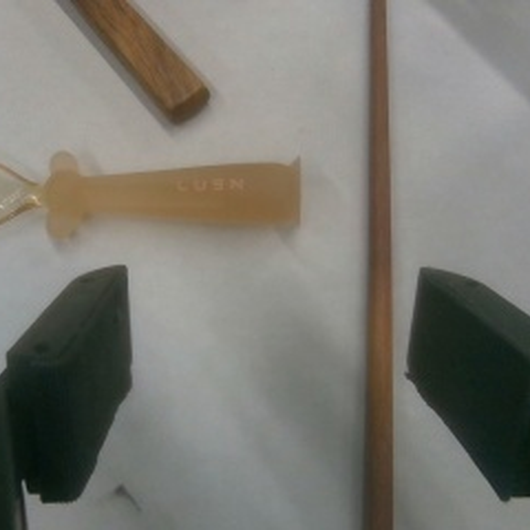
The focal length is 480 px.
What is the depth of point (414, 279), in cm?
14.4
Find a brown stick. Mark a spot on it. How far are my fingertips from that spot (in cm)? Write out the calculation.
Where the fingertips would meet: at (264, 293), depth ≈ 11.2 cm
Brown stick: at (177, 91), depth ≈ 15.2 cm
Ahead = object depth - fingertip depth = 15.2 - 11.2 = 4.0 cm
Right of the fingertips ≈ -2.4 cm
Down from the fingertips ≈ -6.2 cm
Straight-line distance = √(ahead² + right² + down²) = √(4.0² + (-2.4)² + (-6.2)²) = 7.8 cm
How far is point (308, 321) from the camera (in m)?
0.144
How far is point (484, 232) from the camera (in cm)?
14.6
